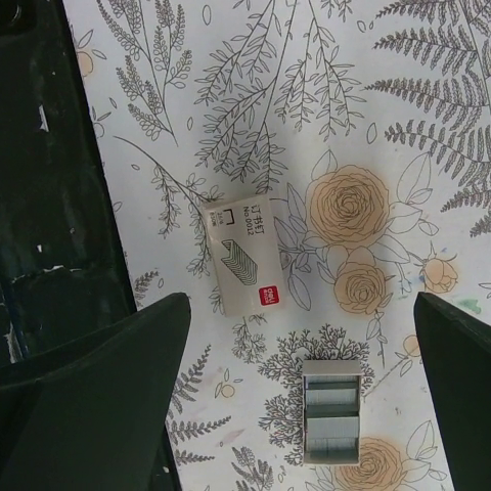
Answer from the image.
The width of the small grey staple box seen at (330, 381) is three centimetres.
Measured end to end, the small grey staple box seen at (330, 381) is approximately six centimetres.
